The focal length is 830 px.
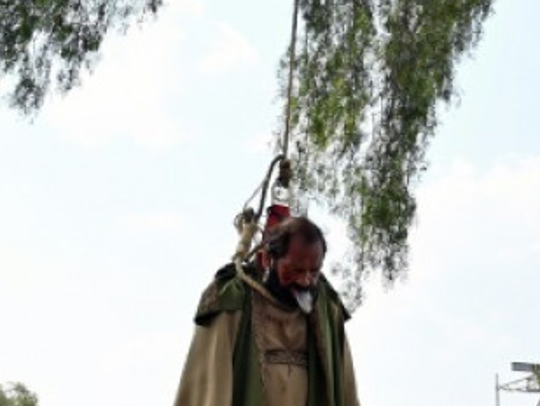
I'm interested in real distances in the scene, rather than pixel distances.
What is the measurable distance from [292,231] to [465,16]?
2.32 meters

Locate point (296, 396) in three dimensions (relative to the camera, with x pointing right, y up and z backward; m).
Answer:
(0.08, -0.55, -2.35)

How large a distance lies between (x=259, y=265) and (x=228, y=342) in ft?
1.27

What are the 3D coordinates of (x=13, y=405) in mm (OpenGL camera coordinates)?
(-5390, -4273, -17628)

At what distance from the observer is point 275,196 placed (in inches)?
113

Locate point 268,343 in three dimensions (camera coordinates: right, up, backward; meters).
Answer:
(0.00, -0.41, -2.39)

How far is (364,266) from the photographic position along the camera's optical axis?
4576 millimetres

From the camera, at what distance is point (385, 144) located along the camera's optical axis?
180 inches

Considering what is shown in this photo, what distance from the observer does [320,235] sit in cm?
245

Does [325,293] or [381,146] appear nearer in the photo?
[325,293]

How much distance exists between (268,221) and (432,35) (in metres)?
2.05

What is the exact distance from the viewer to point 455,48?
4398 millimetres

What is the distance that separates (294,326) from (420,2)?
7.54 ft

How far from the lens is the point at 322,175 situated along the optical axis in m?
4.72

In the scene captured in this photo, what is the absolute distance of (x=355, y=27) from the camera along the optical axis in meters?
4.85

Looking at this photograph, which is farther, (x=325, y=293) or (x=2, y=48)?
(x=2, y=48)

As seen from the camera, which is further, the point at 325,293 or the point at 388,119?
the point at 388,119

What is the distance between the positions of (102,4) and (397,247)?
2.16 metres

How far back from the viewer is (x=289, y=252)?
2.44 metres

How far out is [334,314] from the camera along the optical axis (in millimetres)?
2537

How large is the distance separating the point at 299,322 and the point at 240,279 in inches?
8.9
